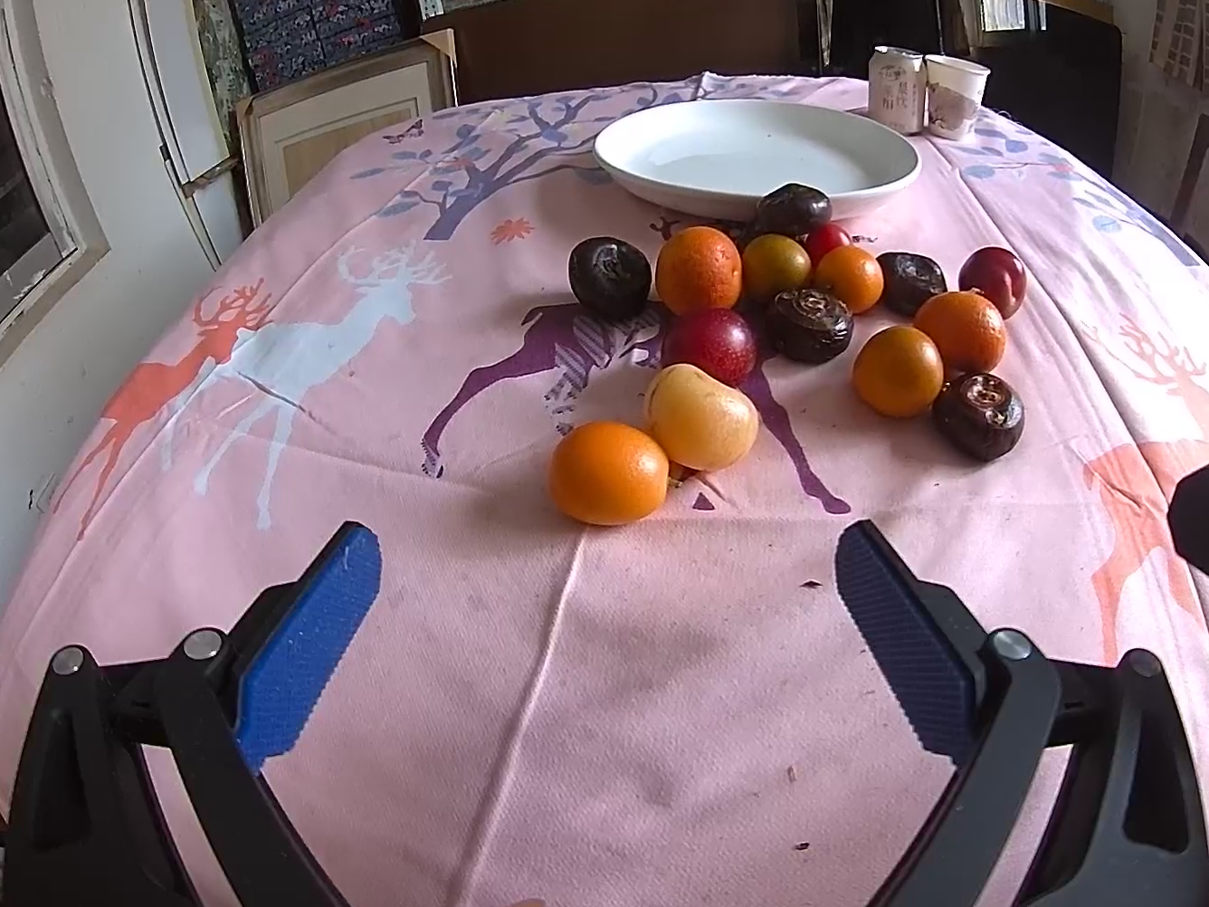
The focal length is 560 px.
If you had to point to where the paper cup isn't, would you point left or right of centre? Left.
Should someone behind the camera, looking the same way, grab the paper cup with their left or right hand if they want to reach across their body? Left.
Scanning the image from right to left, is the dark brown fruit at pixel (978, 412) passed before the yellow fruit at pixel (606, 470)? Yes.
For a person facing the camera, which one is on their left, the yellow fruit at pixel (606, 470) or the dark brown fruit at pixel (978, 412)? The dark brown fruit.
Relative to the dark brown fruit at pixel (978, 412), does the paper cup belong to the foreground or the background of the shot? The background.
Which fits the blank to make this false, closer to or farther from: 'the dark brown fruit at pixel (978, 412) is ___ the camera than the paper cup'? Farther from.
